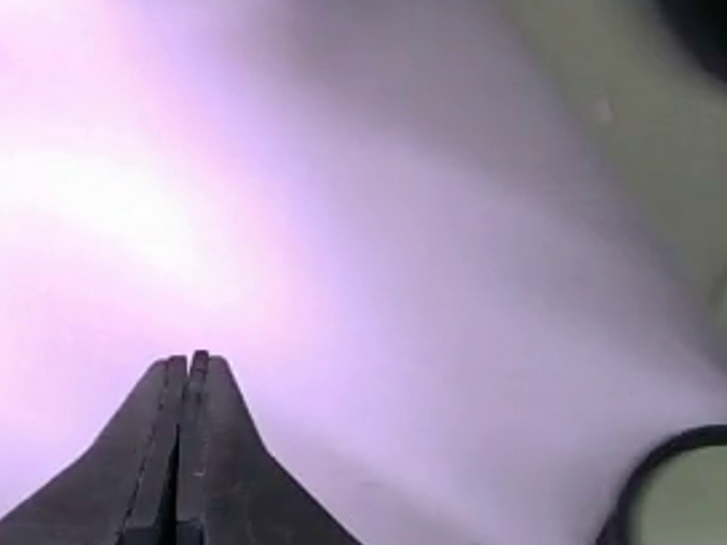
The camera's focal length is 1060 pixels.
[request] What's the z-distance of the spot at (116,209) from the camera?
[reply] 39 centimetres
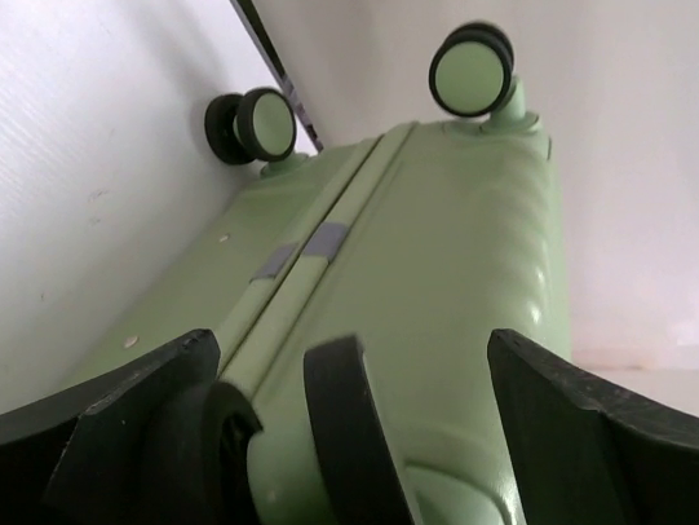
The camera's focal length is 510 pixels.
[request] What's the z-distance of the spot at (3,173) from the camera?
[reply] 25 centimetres
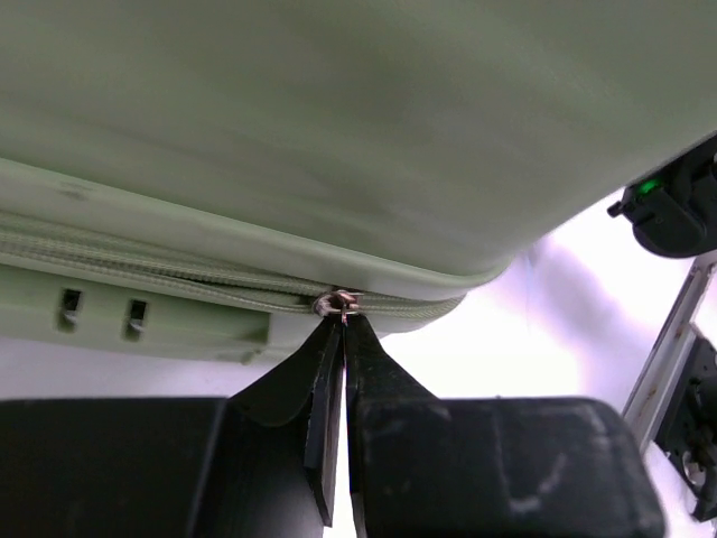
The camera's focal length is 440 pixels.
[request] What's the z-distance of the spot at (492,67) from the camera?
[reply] 7 centimetres
